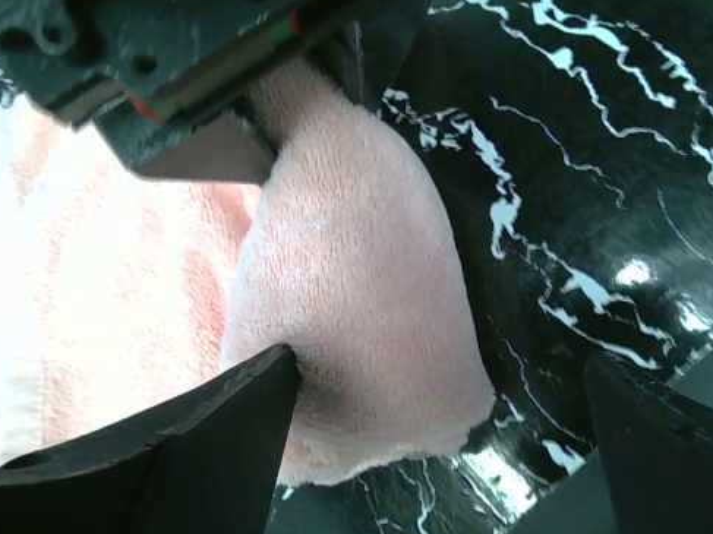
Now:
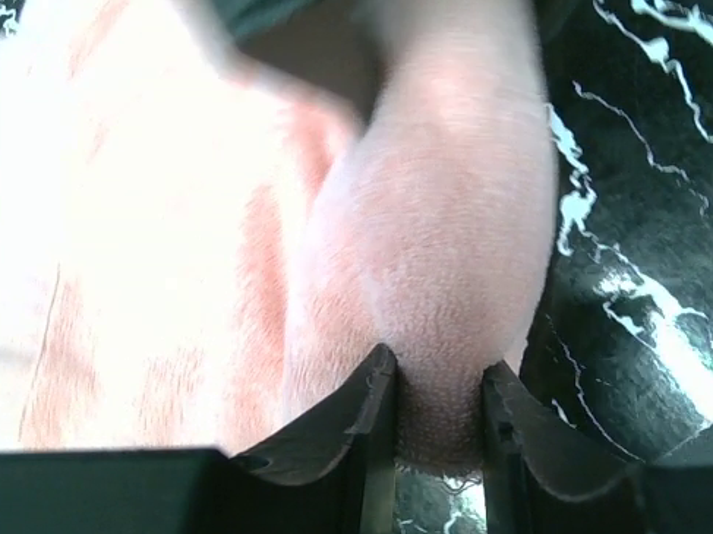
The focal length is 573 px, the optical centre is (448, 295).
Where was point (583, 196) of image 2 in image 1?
[509, 202]
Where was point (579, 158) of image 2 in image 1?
[502, 167]
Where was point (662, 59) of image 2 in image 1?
[567, 66]
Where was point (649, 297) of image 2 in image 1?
[579, 289]
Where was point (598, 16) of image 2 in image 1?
[505, 34]
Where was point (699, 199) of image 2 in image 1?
[614, 192]
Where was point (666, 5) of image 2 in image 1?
[566, 16]
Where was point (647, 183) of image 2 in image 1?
[567, 183]
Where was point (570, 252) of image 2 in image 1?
[503, 255]
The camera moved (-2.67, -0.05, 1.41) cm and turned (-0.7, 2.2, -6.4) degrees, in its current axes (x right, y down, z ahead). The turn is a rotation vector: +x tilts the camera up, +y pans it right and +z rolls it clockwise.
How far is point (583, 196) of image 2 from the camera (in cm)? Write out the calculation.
Match in image 1: (509, 202)
Lens distortion: small
Corrected for the turn = (509, 202) rotated by (0.7, -2.2, 6.4) degrees = (497, 201)
Parallax in x = 497 − 583 = -86 px
Pixels from centre = 497 − 448 = 49 px
Depth = (focal length × move right − pixels from centre × move ahead) ÷ parallax = (573 × (-2.67) − 49 × 1.41) ÷ (-86) = (-1529.91 − 69.09) ÷ (-86) = -1599 ÷ (-86) = 18.6 cm
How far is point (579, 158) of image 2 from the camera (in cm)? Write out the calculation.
Match in image 1: (502, 167)
Lens distortion: small
Corrected for the turn = (502, 167) rotated by (0.7, -2.2, 6.4) degrees = (494, 166)
Parallax in x = 494 − 579 = -85 px
Pixels from centre = 494 − 448 = 46 px
Depth = (focal length × move right − pixels from centre × move ahead) ÷ parallax = (573 × (-2.67) − 46 × 1.41) ÷ (-85) = (-1529.91 − 64.86) ÷ (-85) = -1594.77 ÷ (-85) = 18.8 cm
